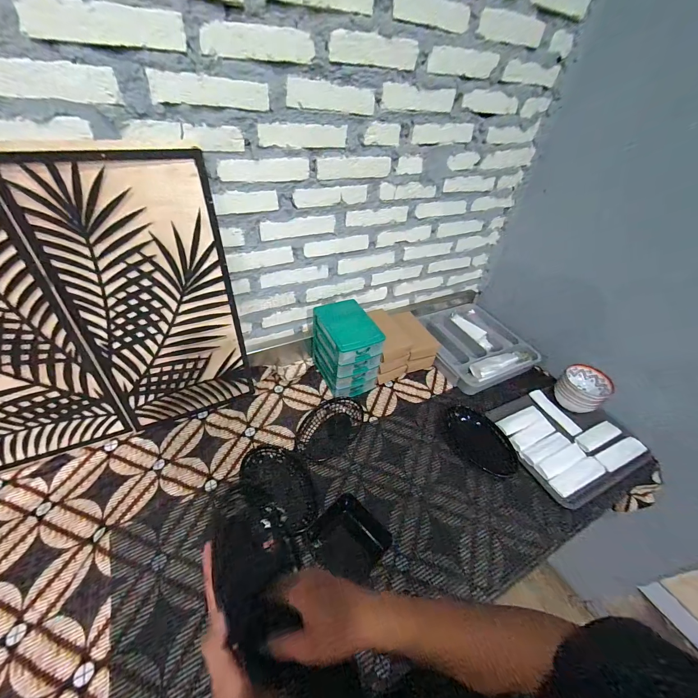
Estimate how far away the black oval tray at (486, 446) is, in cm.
80.4
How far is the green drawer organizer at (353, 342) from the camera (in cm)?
89.2
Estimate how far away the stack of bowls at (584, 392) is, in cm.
89.1
